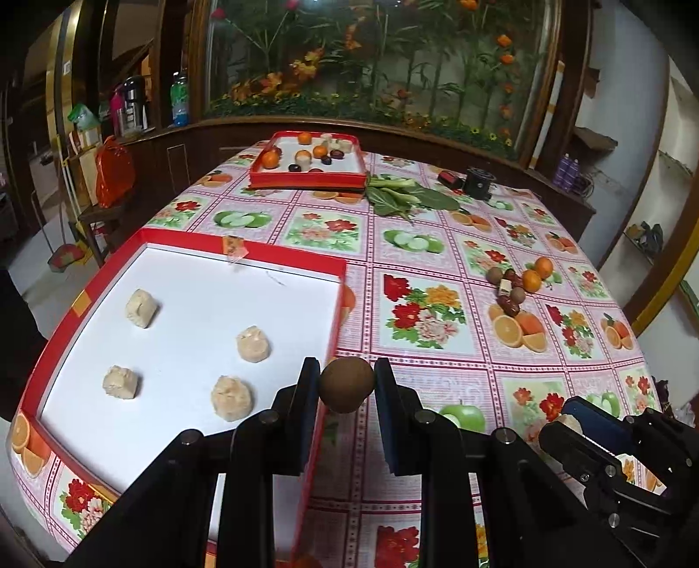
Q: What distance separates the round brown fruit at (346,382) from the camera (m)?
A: 0.107 metres
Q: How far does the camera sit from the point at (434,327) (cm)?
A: 25.4 centimetres
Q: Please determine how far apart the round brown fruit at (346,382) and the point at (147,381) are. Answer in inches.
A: 6.8 inches
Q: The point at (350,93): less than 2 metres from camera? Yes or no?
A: yes
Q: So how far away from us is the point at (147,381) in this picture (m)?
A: 0.164 metres
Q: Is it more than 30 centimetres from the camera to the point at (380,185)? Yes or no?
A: yes
